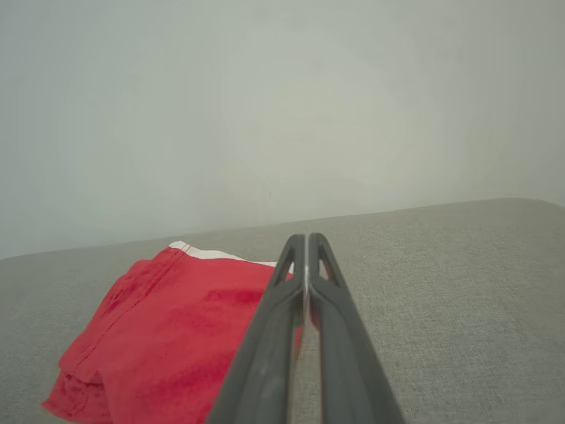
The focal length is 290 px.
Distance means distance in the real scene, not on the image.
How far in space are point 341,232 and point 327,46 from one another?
0.326m

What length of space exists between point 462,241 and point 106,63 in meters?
0.662

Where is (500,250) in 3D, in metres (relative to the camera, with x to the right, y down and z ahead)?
(0.236, 0.041, 0.284)

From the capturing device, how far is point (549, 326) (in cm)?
18.9

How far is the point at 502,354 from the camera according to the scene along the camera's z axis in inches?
7.10

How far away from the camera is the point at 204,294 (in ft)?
0.780

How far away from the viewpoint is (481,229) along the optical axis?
0.332 meters

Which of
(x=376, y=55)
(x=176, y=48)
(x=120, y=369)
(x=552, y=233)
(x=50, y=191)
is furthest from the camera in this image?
(x=50, y=191)

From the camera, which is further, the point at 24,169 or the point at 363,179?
the point at 24,169

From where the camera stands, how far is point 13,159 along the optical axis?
2.241 ft

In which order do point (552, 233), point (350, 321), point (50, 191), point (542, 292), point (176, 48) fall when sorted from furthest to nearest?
point (50, 191) > point (176, 48) > point (552, 233) > point (542, 292) > point (350, 321)

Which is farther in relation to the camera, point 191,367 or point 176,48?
point 176,48

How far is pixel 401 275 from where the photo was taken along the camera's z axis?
0.909 ft

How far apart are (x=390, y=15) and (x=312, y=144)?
24.1 cm

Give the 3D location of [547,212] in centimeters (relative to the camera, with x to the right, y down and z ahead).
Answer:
(37.5, -0.1, 36.4)

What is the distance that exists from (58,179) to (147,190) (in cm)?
20.3

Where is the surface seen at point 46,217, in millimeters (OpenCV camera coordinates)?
(-543, 15, 725)

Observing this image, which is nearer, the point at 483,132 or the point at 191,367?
the point at 191,367

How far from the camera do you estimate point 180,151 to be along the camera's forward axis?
61.2 centimetres

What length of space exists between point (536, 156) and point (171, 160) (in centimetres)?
70.7

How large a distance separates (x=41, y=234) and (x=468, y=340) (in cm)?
90.1

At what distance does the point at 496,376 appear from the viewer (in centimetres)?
16.8

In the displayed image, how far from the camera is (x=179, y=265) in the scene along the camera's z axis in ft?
0.943
